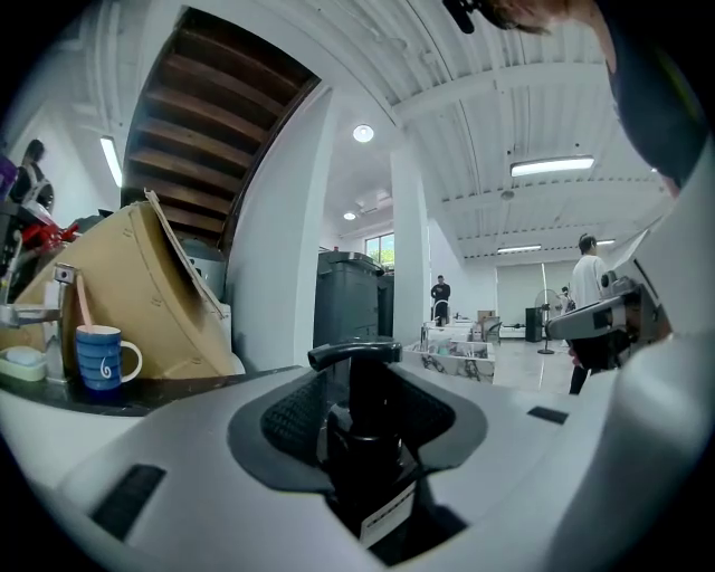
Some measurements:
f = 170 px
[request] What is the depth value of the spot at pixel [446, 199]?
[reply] 2.51 m
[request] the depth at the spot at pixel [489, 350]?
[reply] 0.69 m
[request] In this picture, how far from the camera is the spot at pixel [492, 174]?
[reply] 1.74 m
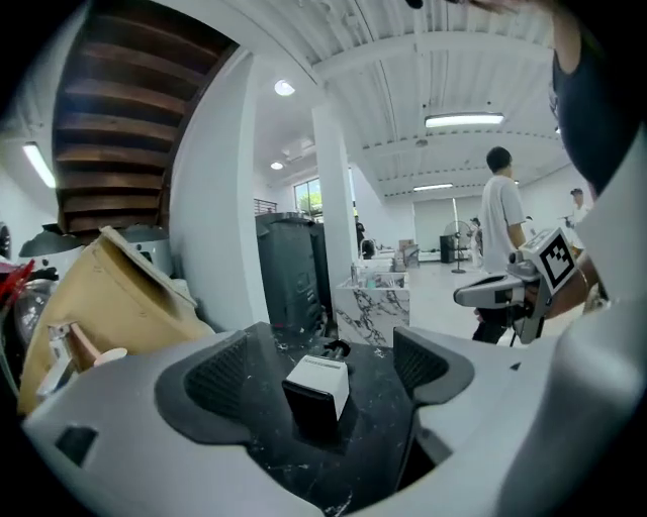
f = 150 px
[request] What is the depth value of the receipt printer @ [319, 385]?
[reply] 0.14 m
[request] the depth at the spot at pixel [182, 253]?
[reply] 1.14 m
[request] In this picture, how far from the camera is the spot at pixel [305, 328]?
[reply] 1.02 m
